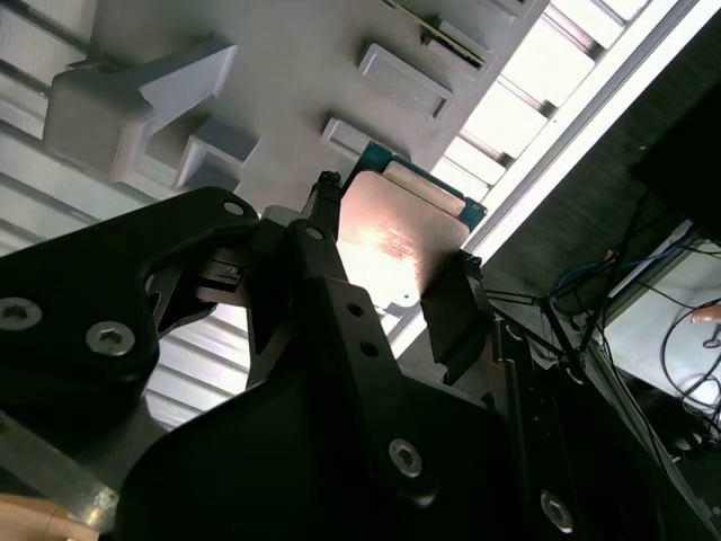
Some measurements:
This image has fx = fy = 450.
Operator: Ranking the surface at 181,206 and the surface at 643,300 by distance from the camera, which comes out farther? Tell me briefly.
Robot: The surface at 643,300 is further away.
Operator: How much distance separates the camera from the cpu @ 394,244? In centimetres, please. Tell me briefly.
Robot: Around 14.7 cm.
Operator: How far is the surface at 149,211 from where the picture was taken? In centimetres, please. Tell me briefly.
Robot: I'd estimate 9.1 cm.
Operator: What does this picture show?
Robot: A black robotic gripper is holding a computer processor with a shiny metal lid above a grey surface with raised fixtures.
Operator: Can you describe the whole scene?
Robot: A black mechanical gripper with silver screws fills the lower part of the view and grips a processor with a metallic lid and green edge. Behind it is a grey panel with raised blocks and slots, resting on a ribbed, light metallic surface. On the right is a dark area with tangled cables and part of a person's hand at the edge.
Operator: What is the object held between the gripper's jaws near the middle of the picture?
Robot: It is a computer processor with a shiny metal lid.
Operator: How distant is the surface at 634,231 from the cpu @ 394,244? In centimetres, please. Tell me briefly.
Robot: Just about 130.7 cm.
